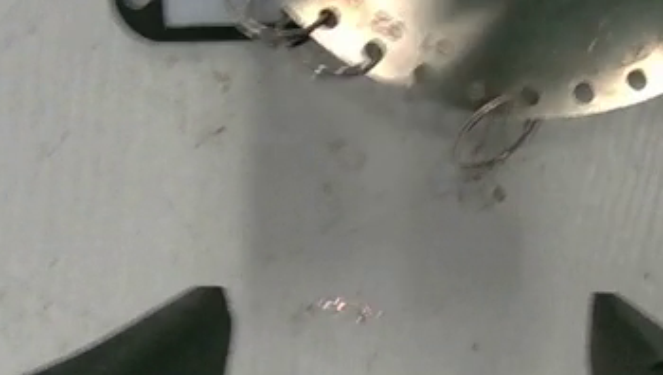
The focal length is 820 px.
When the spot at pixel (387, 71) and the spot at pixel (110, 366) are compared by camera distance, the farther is the spot at pixel (387, 71).
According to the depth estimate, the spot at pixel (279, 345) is 0.205 m from the camera.
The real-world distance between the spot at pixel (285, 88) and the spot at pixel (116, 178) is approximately 0.046 m.
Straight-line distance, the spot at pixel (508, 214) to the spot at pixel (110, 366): 0.108 m.
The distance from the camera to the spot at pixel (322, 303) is 0.200 m.
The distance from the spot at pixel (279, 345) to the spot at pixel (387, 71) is 0.074 m.
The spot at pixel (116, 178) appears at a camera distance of 0.201 m.
